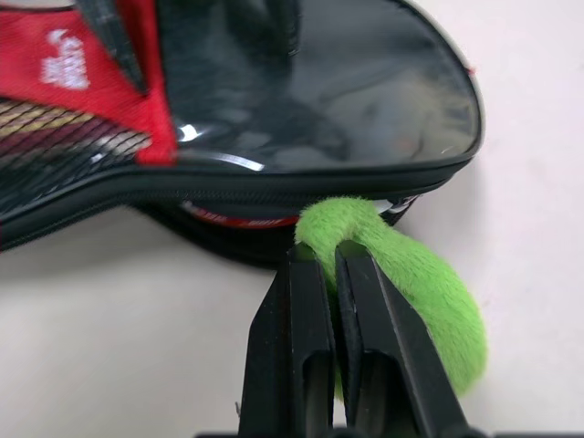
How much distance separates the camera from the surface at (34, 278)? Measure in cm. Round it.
About 14cm from the camera.
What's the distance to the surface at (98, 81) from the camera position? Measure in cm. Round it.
I'd say 15cm.
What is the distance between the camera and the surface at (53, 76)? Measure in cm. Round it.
Somewhere near 15cm.
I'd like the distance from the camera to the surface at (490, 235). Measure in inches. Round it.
That's 7in.
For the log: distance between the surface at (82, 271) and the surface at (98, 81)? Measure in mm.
The distance is about 78mm.
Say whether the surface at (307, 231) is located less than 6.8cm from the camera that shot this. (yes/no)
No.
